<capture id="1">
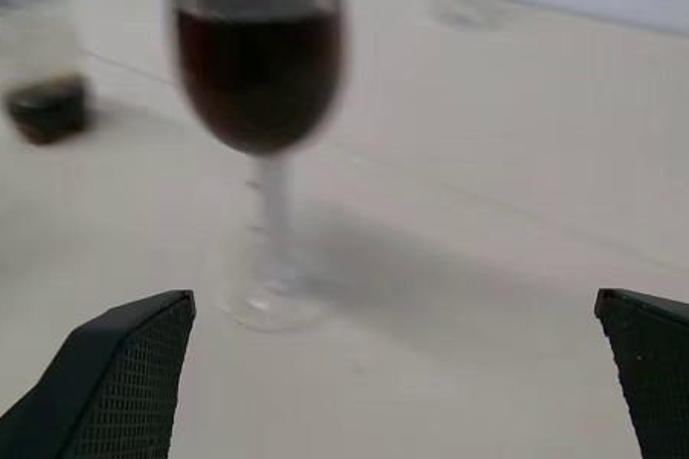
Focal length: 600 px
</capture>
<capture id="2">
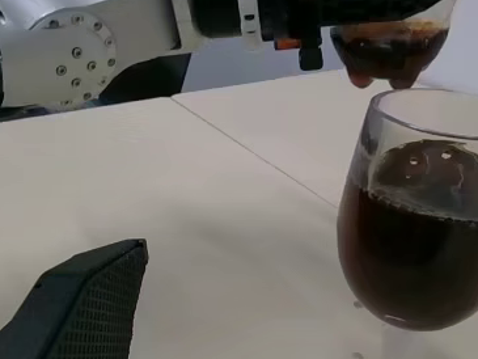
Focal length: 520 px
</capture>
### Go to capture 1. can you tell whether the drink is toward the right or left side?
Left.

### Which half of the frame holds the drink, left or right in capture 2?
Right.

